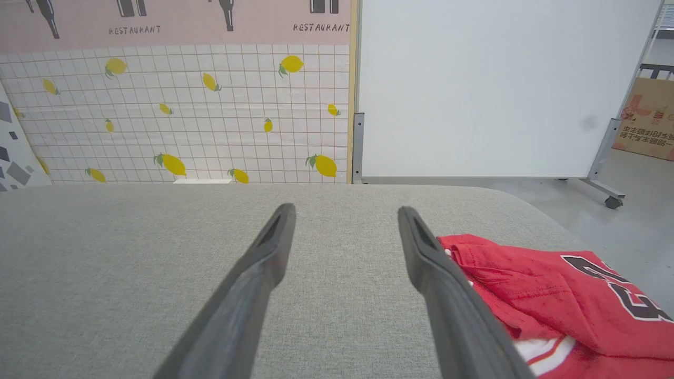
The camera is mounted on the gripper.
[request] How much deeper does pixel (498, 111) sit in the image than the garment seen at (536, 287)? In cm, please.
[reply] 80.7
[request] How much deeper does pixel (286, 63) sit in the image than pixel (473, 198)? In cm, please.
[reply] 38.3
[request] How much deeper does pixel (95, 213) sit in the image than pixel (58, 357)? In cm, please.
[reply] 18.2
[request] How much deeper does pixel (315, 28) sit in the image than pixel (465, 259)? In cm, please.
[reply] 54.0
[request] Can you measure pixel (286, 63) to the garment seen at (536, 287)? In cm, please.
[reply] 86.6
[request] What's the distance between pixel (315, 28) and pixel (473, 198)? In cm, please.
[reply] 69.5
